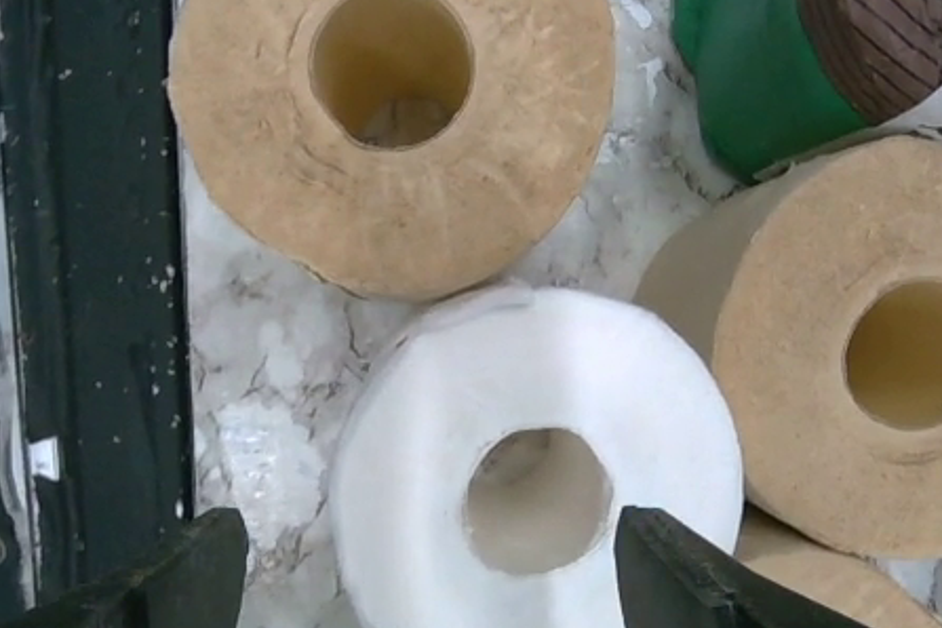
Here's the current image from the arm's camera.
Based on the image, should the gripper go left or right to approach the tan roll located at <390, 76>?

Left.

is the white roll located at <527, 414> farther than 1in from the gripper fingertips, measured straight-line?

Yes.

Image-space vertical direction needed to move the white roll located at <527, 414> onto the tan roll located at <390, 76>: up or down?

Up.

